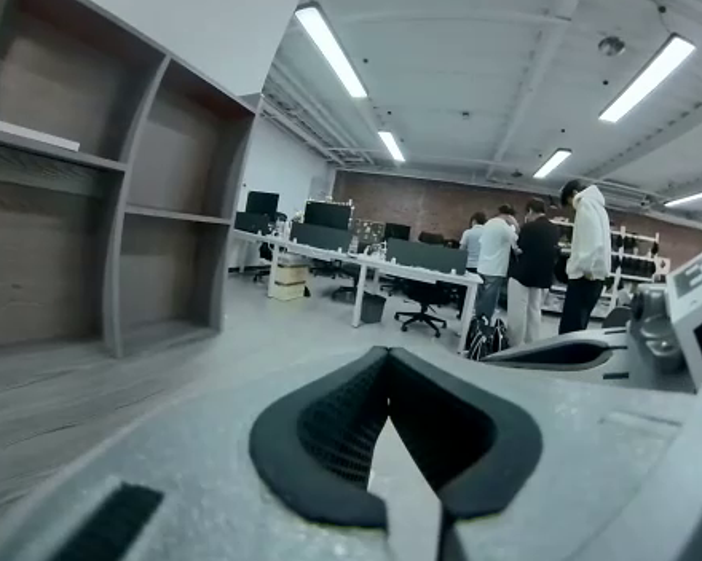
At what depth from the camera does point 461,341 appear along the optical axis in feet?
7.59

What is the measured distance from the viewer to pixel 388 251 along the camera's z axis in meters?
2.47

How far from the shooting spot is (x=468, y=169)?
4002 millimetres

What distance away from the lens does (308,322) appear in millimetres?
2697

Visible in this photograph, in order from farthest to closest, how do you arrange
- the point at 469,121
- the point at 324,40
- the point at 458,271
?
the point at 469,121
the point at 458,271
the point at 324,40

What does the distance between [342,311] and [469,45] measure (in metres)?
3.32

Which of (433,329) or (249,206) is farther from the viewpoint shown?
(249,206)

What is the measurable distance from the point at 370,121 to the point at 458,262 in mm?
2507

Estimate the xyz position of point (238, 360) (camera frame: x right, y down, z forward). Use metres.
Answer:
(-0.237, 0.174, 0.502)

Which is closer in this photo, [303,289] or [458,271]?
[458,271]

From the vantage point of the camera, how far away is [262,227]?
3.15 meters

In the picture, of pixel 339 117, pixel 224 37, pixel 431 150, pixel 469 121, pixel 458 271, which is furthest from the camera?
pixel 431 150

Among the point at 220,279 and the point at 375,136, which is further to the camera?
the point at 375,136

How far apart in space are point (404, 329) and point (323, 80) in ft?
10.87

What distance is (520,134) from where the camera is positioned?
2.61 metres

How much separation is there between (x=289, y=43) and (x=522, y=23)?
2.31m

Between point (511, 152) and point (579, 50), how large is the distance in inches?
101.00

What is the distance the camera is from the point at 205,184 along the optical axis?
0.56 metres

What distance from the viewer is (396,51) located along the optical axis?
1.71 m

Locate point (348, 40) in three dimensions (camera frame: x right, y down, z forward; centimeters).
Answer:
(-11.6, -234.2, 167.1)

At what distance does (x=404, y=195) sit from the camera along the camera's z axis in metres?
4.58

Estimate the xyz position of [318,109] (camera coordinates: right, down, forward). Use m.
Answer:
(-0.565, -2.495, 3.009)

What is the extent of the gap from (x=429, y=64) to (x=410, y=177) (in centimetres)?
272.4
